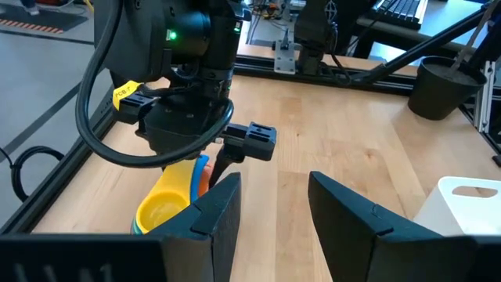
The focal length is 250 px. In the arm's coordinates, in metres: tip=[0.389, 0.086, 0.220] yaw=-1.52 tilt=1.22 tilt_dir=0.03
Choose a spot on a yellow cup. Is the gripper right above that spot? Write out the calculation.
Yellow cup: at (163, 210)
Going straight down, the gripper lands: below the image
Gap right in the image ≈ -0.100 m
Gap up in the image ≈ 0.095 m
Image right, in the arm's axes = (cos(yaw), sin(yaw)) = (cos(-1.52), sin(-1.52)) = (0.051, -0.999)
Image up, in the arm's axes = (-sin(yaw), cos(yaw)) = (0.999, 0.051)
Move = gap right × image right + gap up × image up = -0.100 × (0.051, -0.999) + 0.095 × (0.999, 0.051) = (0.090, 0.105) m
Target = tip + move = (0.389, 0.086) + (0.090, 0.105) = (0.479, 0.191) m
Length of the move = √(0.090² + 0.105²) = 0.138 m
Lined up (within 0.02 m)? 0.138 ≥ 0.02, so no
